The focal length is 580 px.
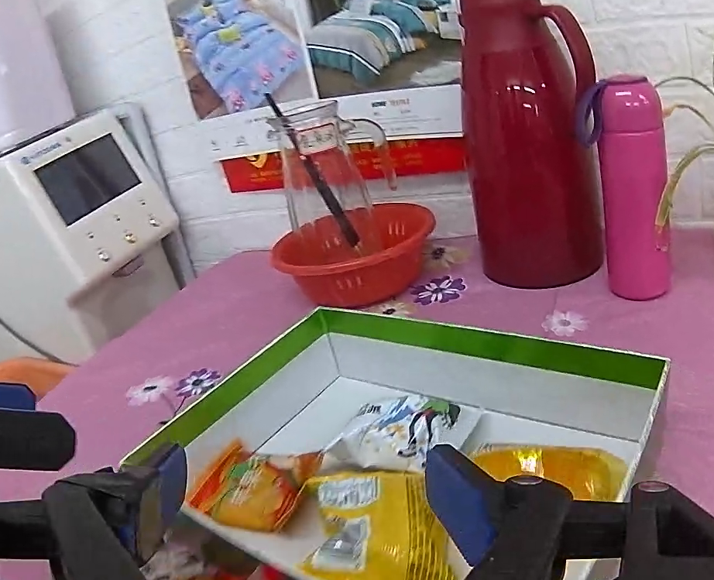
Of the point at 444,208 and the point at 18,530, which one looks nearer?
the point at 18,530

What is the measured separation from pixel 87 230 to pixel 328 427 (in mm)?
507

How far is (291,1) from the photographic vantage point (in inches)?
25.36

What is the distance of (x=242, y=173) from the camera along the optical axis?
32.01 inches

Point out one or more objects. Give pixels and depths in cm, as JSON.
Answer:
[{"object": "white snack packet", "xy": [403, 423], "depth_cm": 36.4}, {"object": "white appliance", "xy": [59, 211], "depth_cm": 72.0}, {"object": "orange packet", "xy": [256, 493], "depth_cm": 35.7}, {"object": "green-rimmed white box", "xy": [500, 344], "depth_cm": 37.8}]

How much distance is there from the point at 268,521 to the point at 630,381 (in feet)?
0.785

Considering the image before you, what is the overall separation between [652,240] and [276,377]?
1.135 feet

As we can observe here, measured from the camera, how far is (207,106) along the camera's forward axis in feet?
2.515

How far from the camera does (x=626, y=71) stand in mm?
546

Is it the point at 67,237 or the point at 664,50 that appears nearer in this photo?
the point at 664,50

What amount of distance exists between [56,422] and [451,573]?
20.0 centimetres

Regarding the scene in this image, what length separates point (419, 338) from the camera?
1.382 ft

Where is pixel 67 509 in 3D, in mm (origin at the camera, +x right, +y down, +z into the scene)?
(-46, 35, 79)

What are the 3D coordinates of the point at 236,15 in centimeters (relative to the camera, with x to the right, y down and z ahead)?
(-15.0, -35.8, 68.1)

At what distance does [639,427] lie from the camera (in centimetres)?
33.0

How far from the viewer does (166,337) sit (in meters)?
0.674

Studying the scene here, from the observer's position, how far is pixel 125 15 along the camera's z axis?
76.2 centimetres

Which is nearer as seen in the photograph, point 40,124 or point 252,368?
point 252,368
